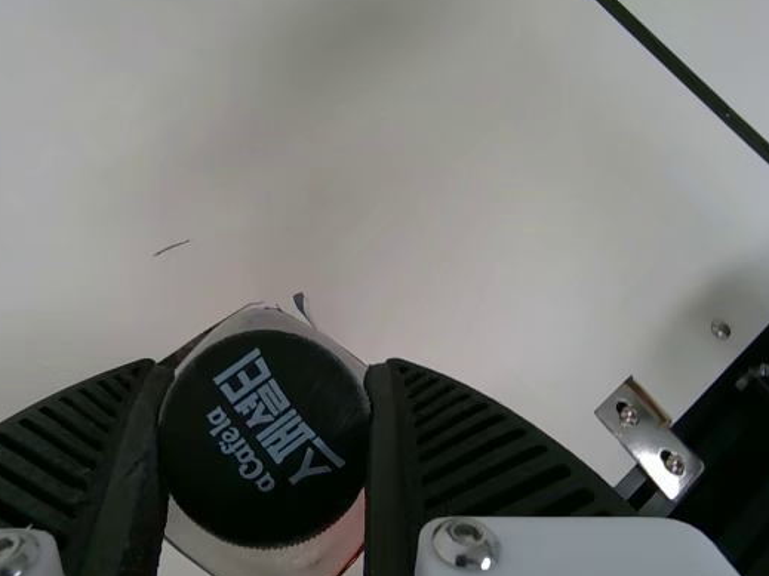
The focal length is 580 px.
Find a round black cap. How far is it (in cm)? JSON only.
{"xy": [265, 415], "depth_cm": 10.6}
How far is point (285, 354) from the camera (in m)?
0.108
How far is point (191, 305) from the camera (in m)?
0.336
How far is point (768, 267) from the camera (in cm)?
40.0
